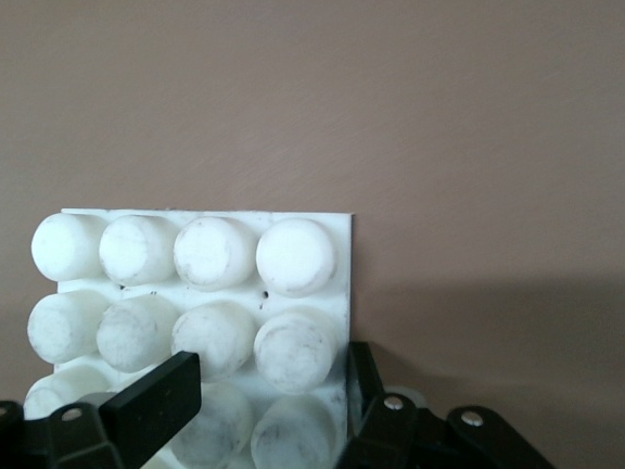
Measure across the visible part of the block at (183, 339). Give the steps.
True size ~ 12.8 cm
Edges: (29, 336), (348, 343)
Size in the image = sqrt((348 - 29)**2 + (343 - 336)**2) = 319 px
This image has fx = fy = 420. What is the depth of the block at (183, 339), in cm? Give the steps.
Depth = focal length * true size / size in the image = 420 * 12.8 / 319 = 16.9 cm
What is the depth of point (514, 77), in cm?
15.0
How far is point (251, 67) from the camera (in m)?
0.177
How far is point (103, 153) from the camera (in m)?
0.193
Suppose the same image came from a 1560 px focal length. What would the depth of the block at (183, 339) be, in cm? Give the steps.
Depth = focal length * true size / size in the image = 1560 * 12.8 / 319 = 62.6 cm
